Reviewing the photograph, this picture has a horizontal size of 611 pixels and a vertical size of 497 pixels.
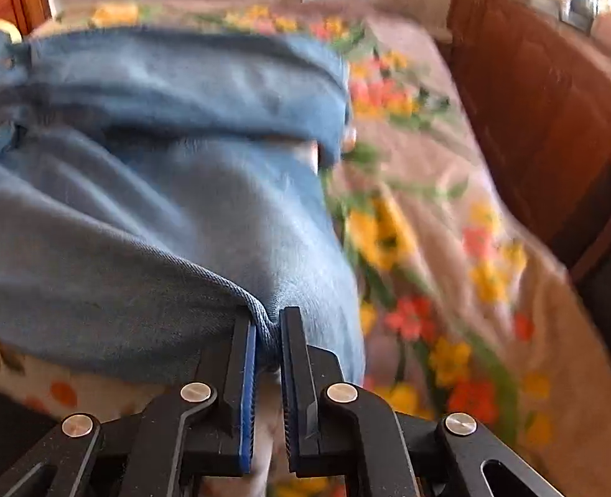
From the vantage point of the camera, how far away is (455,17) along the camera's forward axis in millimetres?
1737

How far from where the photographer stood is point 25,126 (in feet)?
0.853

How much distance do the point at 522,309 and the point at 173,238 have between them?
0.509 metres

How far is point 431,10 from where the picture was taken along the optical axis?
1.822 metres

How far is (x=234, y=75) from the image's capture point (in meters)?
0.325

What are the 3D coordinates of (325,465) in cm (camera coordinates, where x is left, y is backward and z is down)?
(-0.5, -7.0, 4.5)

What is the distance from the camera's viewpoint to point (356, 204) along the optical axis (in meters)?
0.613

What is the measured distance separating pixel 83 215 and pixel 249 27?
1.150 m

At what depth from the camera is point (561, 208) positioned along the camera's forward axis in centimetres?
106.6

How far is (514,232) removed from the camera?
615 mm

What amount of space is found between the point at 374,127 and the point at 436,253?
33.9 cm

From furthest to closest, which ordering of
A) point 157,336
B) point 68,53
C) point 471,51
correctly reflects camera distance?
point 471,51
point 68,53
point 157,336

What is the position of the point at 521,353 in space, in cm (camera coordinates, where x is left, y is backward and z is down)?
(-30.0, -45.6, 14.8)

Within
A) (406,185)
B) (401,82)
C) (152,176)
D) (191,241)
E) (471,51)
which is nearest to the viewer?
(191,241)

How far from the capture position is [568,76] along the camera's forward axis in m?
0.964

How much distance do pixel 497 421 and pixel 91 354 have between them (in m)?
0.454

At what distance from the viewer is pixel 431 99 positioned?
905mm

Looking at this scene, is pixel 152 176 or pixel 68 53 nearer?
pixel 152 176

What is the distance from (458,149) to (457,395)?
21.07 inches

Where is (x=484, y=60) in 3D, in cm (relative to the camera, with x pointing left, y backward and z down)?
(-87.3, -151.8, -86.1)

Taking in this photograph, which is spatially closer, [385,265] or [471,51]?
[385,265]

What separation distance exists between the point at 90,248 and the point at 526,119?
153.5 centimetres
